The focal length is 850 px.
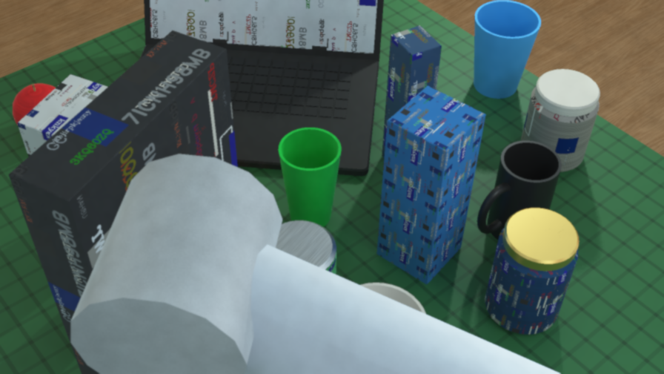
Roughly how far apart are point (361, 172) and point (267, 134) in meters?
0.14

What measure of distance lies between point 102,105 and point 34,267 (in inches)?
13.83

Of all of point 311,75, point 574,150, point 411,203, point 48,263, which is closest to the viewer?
point 48,263

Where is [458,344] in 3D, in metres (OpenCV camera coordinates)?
(0.082, 0.102, 0.550)

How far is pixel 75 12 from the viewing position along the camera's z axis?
7.995 feet

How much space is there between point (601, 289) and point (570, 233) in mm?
139

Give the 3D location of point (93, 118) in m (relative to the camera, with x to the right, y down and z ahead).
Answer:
(-0.185, -0.053, 0.661)

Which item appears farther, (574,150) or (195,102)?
(574,150)

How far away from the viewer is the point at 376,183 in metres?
1.05

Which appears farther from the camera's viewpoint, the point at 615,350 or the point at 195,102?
the point at 615,350

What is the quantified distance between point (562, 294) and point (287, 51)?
54.5cm

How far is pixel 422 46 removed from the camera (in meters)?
0.93

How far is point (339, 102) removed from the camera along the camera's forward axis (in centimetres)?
113.4

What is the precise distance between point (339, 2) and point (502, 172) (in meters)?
0.39

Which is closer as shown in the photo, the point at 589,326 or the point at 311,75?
the point at 589,326

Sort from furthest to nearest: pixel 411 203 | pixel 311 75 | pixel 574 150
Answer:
pixel 311 75
pixel 574 150
pixel 411 203

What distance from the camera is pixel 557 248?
32.30 inches

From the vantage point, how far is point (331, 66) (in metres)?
1.19

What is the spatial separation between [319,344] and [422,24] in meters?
0.85

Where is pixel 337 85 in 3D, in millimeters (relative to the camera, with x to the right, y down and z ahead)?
(8, -138, 1160)

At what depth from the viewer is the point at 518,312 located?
86.6 centimetres

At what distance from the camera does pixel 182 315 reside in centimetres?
47.3

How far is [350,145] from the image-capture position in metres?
1.08
